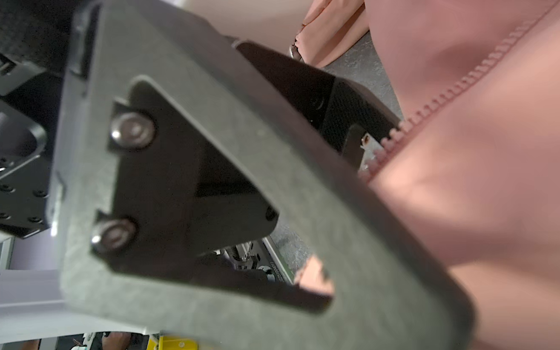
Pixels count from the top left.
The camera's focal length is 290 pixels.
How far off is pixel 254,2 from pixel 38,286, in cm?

It comes to 33.9 cm.

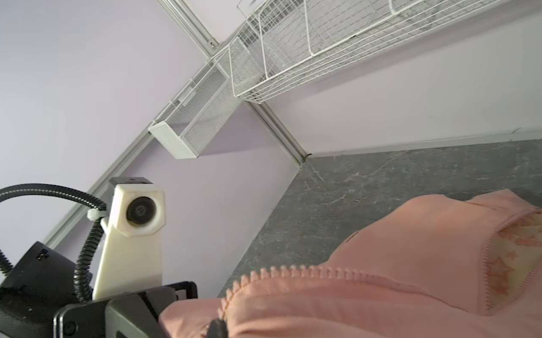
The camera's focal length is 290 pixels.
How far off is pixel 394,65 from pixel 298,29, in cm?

It comes to 19.2 cm.

